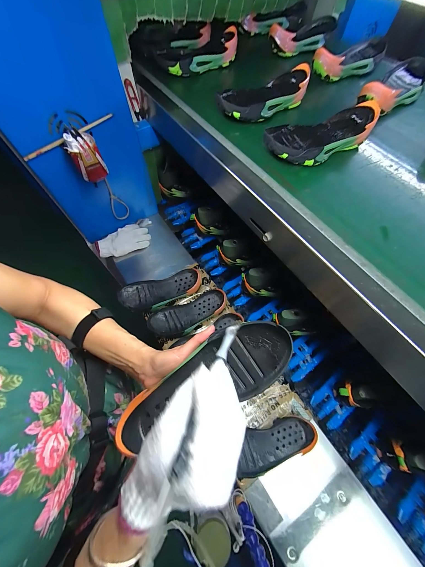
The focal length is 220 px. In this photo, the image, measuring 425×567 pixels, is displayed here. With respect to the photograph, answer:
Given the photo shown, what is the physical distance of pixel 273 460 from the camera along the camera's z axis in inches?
19.49

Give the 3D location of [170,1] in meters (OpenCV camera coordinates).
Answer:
(-0.092, -0.616, 0.473)

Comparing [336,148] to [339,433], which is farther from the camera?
[339,433]

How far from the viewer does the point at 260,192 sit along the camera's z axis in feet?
1.25

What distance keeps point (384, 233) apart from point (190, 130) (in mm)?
432

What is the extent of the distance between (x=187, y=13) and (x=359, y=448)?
116.0 cm

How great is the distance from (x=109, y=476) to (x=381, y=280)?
48.5 centimetres

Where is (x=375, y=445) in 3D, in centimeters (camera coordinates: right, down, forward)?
(41.6, 41.4, 55.0)

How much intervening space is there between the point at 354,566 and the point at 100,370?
1.15 metres

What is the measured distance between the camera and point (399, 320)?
284 mm

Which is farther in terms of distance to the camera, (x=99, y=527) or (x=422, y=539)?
(x=422, y=539)

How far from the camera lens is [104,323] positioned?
1.132ft

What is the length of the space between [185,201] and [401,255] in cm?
76.3

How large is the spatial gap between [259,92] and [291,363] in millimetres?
696

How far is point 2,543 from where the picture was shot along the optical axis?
145mm

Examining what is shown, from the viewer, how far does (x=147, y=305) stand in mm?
648

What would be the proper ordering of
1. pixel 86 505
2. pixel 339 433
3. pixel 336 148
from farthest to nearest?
pixel 339 433, pixel 336 148, pixel 86 505

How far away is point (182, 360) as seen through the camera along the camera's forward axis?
0.30 metres

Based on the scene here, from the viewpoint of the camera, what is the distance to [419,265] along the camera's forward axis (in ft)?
1.06

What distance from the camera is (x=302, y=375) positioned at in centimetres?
62.7

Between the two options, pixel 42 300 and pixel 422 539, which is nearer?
pixel 42 300

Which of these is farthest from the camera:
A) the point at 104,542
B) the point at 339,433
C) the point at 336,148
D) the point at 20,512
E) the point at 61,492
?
the point at 339,433

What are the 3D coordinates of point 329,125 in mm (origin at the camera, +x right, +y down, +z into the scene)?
(239, -322, 442)
